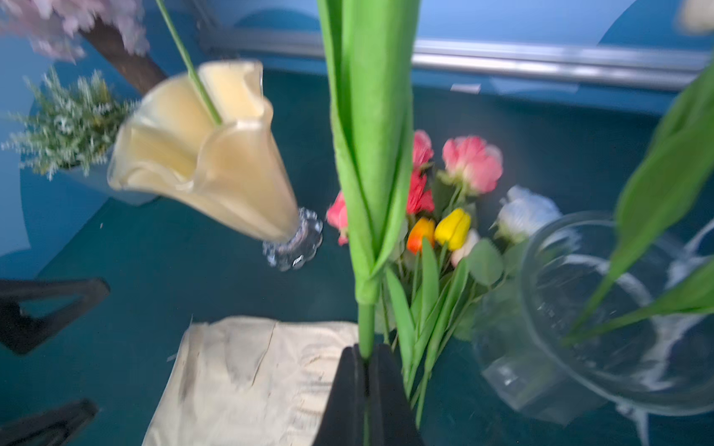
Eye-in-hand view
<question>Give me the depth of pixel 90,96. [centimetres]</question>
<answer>42.3</answer>
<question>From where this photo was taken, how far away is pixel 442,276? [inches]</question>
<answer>13.7</answer>
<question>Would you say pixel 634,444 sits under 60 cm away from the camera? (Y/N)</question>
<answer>Y</answer>
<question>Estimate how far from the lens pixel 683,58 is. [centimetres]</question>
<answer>32.9</answer>
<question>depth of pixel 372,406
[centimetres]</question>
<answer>7.0</answer>
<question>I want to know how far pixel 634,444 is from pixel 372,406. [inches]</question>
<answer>13.1</answer>
